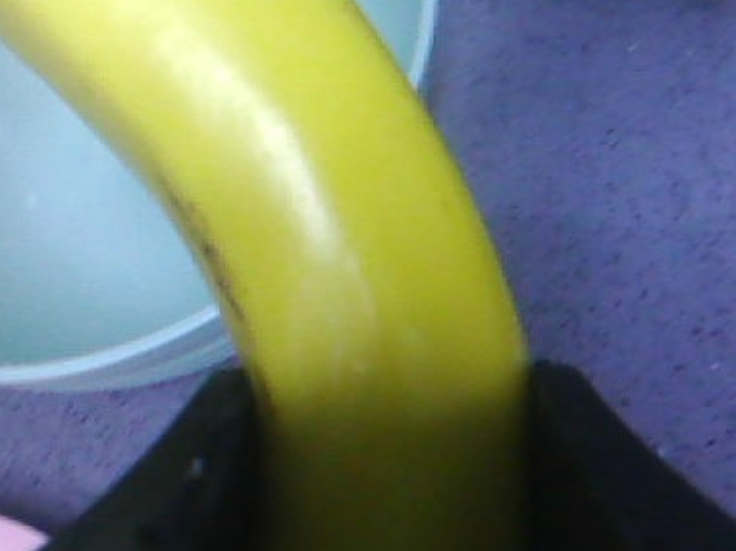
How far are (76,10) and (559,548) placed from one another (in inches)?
2.71

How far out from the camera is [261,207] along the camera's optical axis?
0.318 ft

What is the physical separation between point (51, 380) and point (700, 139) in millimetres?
221

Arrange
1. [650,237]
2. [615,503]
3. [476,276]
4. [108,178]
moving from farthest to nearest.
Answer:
[108,178] > [650,237] > [476,276] > [615,503]

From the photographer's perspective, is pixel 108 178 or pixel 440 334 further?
pixel 108 178

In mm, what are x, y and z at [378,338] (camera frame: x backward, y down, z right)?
(-98, 6, 1)

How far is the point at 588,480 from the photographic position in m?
0.09

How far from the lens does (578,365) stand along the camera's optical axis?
11.79 inches

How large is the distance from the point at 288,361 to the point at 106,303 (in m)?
0.24

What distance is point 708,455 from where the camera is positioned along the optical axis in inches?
11.10

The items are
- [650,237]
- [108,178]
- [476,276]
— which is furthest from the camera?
[108,178]

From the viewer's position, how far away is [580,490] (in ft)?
0.29

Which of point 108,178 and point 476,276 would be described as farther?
point 108,178

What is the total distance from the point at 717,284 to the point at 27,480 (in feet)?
0.76

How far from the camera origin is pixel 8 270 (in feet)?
1.05

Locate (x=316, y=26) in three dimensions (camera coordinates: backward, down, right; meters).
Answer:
(-0.098, -0.026, -0.005)

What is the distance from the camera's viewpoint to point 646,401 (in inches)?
11.48

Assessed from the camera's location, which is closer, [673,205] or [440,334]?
[440,334]

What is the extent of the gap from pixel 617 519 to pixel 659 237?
0.25 metres

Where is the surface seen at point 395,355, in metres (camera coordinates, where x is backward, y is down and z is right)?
(-0.098, 0.008, 0.003)

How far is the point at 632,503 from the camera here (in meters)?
0.08

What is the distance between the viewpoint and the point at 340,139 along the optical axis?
0.317 feet

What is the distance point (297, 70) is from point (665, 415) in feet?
0.74
